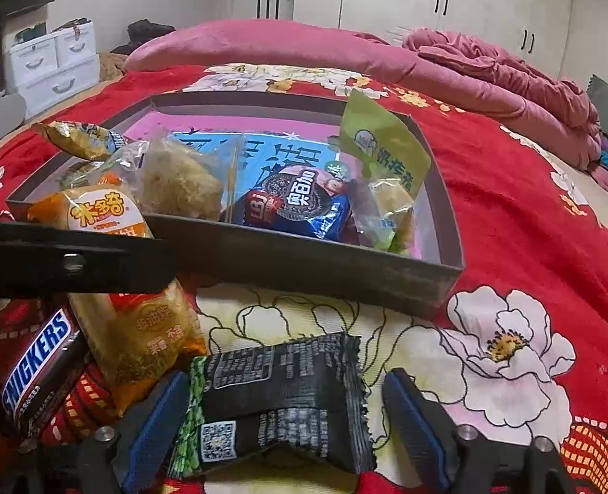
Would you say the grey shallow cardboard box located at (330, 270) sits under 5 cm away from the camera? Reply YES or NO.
NO

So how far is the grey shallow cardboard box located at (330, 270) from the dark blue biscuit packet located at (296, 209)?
around 3.6 cm

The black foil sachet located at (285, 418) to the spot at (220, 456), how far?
around 2.5 cm

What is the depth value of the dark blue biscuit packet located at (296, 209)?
around 14.3 cm

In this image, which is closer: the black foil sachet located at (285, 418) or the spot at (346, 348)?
the black foil sachet located at (285, 418)

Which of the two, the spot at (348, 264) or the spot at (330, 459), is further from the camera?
the spot at (348, 264)

